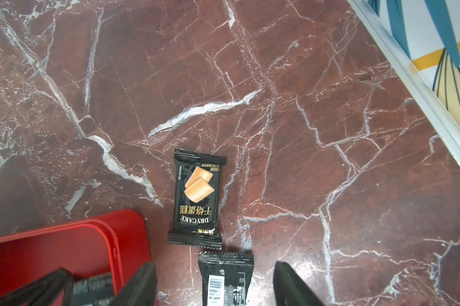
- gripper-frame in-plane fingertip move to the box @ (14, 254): 225 mm to the left, 100 mm down
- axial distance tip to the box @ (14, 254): 89 mm
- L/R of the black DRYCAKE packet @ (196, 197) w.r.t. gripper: left
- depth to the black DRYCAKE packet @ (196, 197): 195 mm
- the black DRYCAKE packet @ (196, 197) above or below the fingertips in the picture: above
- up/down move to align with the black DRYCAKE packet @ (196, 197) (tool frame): 30 mm down
